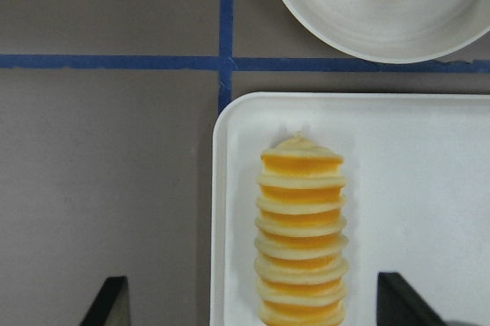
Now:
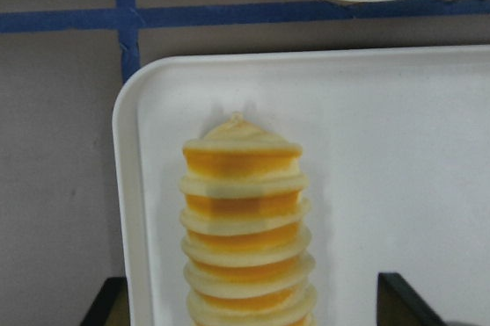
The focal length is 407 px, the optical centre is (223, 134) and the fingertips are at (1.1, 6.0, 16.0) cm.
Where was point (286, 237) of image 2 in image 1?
[332, 218]
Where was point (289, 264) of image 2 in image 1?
[333, 238]
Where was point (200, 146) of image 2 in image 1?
[276, 153]
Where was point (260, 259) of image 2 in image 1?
[314, 232]
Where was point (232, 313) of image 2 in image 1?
[292, 271]
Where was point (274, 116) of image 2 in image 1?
[322, 136]
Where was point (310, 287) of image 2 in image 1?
[344, 258]
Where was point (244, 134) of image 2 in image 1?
[306, 146]
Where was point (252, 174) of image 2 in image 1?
[312, 173]
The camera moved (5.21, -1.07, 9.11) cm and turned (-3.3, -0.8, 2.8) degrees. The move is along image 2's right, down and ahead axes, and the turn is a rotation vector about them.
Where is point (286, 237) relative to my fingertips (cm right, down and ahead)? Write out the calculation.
In image 1: (332, 218)
Lens distortion: small
Without the rotation = (332, 218) rotated by (3.3, 0.8, -2.8) degrees = (340, 189)
Shift in x = 340 - 286 = 54 px
Pixels from centre = 340 - 223 = 117 px
Depth = (focal length × move right - pixels from centre × move ahead) / shift = (407 × 5.21 - 117 × 9.11) / 54 = (2120.47 - 1065.87) / 54 = 1054.6 / 54 = 19.5 cm
Right of the camera = (x - centre x) × depth / focal length = (286 - 223) × 19.5 / 407 = 3.0 cm
Down from the camera = (y - centre y) × depth / focal length = (237 - 134) × 19.5 / 407 = 4.9 cm
From the fingertips = (right, down, depth) - fingertips = (3.0, 4.9, 19.5) - (1.1, 6.0, 16.0) = (1.9, -1.1, 3.5) cm
Is that point where the fingertips would close? no
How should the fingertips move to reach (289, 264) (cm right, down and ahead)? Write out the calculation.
In image 1: (333, 238)
Lens distortion: small
Without the rotation = (333, 238) rotated by (3.3, 0.8, -2.8) degrees = (342, 208)
Shift in y = 208 - 264 = -56 px
Pixels from centre = 208 - 134 = 74 px
Depth = (focal length × move down - pixels from centre × move ahead) / shift = (407 × (-1.07) - 74 × 9.11) / (-56) = (-435.49 - 674.14) / (-56) = -1109.63 / (-56) = 19.8 cm
Right of the camera = (x - centre x) × depth / focal length = (289 - 223) × 19.8 / 407 = 3.2 cm
Down from the camera = (y - centre y) × depth / focal length = (264 - 134) × 19.8 / 407 = 6.3 cm
From the fingertips = (right, down, depth) - fingertips = (3.2, 6.3, 19.8) - (1.1, 6.0, 16.0) = (2.1, 0.3, 3.8) cm
Is that point where the fingertips would close? no
